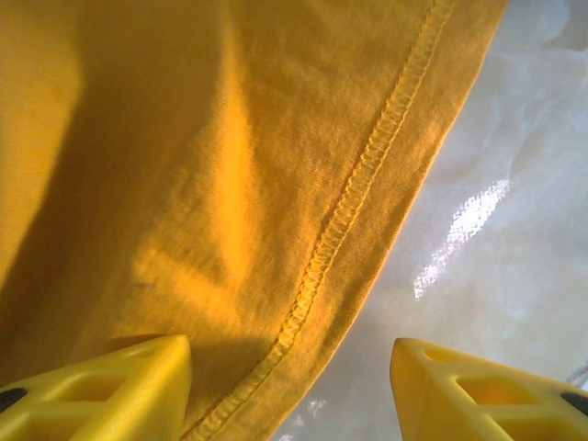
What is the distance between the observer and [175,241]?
0.304ft

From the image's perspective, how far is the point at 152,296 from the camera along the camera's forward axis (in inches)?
3.59

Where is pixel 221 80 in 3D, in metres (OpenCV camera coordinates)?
(-0.018, -0.039, 0.098)

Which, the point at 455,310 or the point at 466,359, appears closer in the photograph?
the point at 466,359

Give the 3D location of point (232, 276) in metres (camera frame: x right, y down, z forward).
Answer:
(-0.015, 0.015, 0.100)

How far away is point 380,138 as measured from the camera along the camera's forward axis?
10.5 cm

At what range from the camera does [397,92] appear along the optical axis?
104 mm

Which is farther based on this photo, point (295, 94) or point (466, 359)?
point (295, 94)

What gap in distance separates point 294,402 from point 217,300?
4.0 cm

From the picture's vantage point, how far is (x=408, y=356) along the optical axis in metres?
0.083

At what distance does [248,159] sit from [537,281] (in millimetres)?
94

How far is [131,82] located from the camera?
0.100 metres

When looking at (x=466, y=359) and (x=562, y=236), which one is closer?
(x=466, y=359)

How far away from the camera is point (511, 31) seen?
0.106 meters

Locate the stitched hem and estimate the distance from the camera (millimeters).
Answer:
(358,193), 106 millimeters

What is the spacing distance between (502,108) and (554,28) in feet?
0.091

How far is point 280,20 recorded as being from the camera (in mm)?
104

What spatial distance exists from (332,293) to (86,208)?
0.076 m
